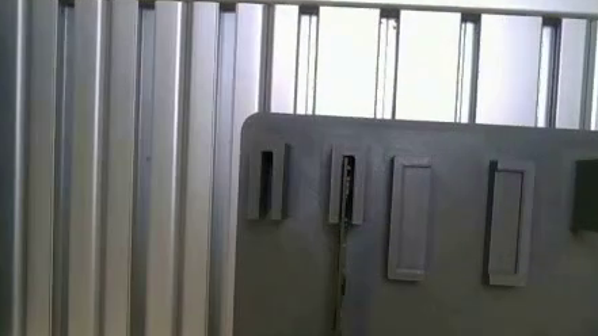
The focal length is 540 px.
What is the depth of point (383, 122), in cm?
25.5
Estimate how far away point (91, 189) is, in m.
0.266
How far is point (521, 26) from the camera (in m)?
0.260
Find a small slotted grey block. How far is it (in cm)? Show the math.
Location: (410, 174)
Edge pixels: (406, 279), (412, 157)
Apparent size = sqrt((412 - 406)^2 + (279 - 157)^2) = 122 px
Physical size: about 5.6 cm
Depth = focal length * physical size / apparent size = 540 * 5.6 / 122 = 24.8 cm
